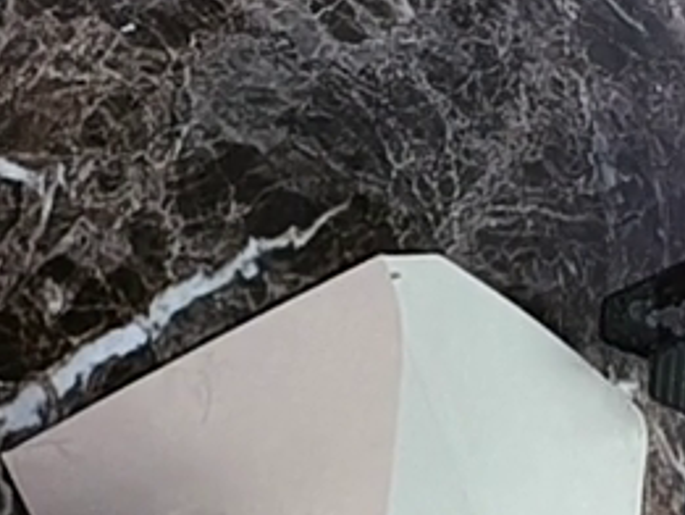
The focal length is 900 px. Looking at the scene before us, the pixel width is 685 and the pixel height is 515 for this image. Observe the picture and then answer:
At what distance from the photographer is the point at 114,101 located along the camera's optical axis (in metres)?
0.189

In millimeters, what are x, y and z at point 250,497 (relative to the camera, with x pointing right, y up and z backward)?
(-20, -51, -187)

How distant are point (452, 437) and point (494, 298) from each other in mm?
46

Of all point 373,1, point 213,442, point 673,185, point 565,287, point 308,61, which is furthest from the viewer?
point 673,185

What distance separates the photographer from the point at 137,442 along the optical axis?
17.3cm

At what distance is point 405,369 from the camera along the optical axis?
22.6cm

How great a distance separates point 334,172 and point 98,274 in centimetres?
7.4

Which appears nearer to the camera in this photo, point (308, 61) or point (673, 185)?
point (308, 61)

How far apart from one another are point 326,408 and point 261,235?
4.3cm

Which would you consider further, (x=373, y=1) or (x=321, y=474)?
(x=373, y=1)

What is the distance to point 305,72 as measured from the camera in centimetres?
23.0

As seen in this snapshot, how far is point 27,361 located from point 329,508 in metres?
0.077

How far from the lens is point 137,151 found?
19.0cm

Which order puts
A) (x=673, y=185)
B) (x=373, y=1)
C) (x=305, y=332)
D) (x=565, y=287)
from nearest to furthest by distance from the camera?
(x=305, y=332) → (x=373, y=1) → (x=565, y=287) → (x=673, y=185)

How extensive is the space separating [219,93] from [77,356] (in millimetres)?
73

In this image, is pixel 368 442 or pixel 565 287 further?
pixel 565 287

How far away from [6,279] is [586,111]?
0.754 feet

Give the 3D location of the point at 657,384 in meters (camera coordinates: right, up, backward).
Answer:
(0.083, -0.033, -0.226)

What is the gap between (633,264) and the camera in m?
0.322

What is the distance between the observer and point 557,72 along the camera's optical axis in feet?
1.036

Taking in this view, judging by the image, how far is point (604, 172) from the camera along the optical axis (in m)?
0.323

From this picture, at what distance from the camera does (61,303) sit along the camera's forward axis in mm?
170

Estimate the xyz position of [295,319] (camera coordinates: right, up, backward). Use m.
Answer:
(-0.011, -0.014, -0.207)
